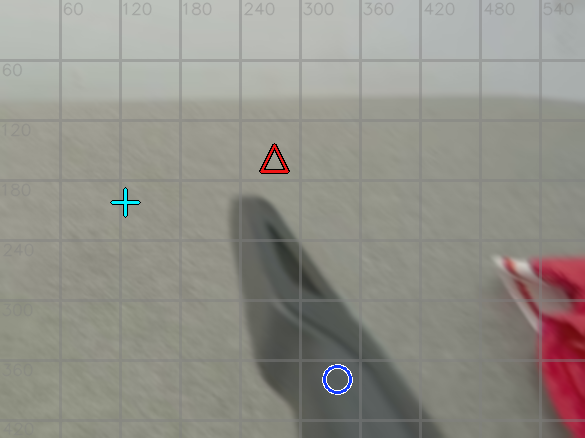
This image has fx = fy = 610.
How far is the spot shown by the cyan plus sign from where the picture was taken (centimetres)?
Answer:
33.2 centimetres
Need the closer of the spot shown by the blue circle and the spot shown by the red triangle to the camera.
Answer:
the spot shown by the blue circle
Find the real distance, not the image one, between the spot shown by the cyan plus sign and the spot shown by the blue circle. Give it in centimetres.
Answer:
27.3 centimetres
